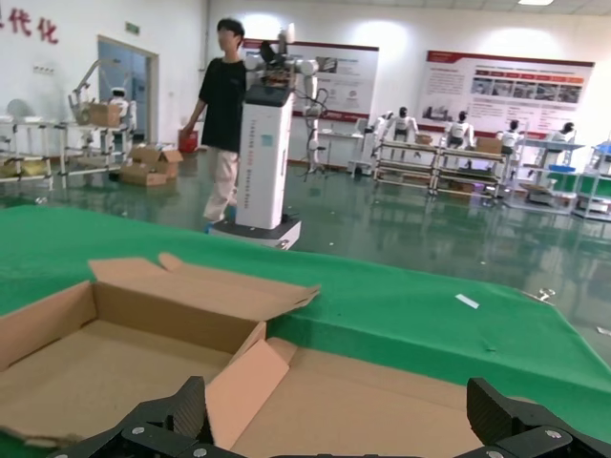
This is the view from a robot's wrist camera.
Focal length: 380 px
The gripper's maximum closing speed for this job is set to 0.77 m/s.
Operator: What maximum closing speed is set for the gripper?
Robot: The gripper's maximum closing speed is set to 0.77 m/s.
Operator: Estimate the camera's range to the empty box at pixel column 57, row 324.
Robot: 0.43 m
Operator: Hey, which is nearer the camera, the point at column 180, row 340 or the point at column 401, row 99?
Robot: The point at column 180, row 340
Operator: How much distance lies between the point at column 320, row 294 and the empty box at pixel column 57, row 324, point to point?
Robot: 0.36 m
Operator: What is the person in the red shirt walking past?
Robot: The shirt is black; they're beside a tall white robot.
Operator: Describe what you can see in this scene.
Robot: Open cardboard boxes sit on a green covering in the foreground, with dark gripper fingers at the bottom edge. Behind them, a person in a black top and light trousers stands next to a tall white robot on a shiny green floor. More robots, racks and wall posters line the back of the room.
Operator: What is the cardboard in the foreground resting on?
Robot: A green cloth-like surface
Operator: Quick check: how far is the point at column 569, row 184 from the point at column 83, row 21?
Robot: 7.02 m
